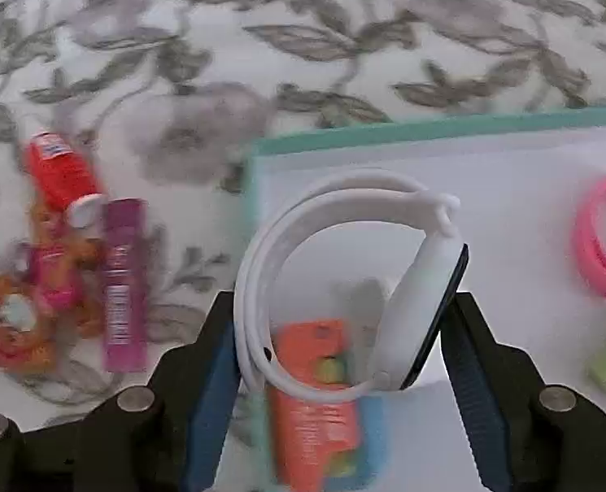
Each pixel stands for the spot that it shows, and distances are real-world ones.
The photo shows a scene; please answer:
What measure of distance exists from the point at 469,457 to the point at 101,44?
294 millimetres

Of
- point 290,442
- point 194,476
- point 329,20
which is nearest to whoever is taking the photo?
point 194,476

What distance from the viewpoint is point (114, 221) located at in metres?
0.23

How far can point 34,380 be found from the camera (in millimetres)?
214

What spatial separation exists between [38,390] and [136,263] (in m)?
0.08

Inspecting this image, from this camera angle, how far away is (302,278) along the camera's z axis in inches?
8.64

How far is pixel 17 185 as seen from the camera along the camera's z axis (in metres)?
0.24

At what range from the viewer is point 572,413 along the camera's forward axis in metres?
0.07

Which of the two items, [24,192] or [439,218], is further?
[24,192]

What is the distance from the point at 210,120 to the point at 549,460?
0.22 meters

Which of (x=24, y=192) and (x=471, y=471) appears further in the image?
(x=24, y=192)

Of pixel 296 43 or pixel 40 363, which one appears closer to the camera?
pixel 40 363

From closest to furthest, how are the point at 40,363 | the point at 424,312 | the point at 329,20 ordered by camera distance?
the point at 424,312, the point at 40,363, the point at 329,20

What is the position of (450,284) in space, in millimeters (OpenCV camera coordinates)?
(32, 9, 108)

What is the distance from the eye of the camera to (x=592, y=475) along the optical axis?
0.06 m

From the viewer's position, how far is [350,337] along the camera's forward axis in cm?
18.8

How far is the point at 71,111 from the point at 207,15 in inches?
3.79

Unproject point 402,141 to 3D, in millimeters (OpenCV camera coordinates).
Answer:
(45, -46, 218)

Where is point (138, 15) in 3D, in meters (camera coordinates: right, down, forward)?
(-0.103, -0.137, 0.271)

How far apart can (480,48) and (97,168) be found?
220 mm

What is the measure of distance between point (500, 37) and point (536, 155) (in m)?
0.08

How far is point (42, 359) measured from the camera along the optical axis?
20.1cm

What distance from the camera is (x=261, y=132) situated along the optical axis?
24.4cm
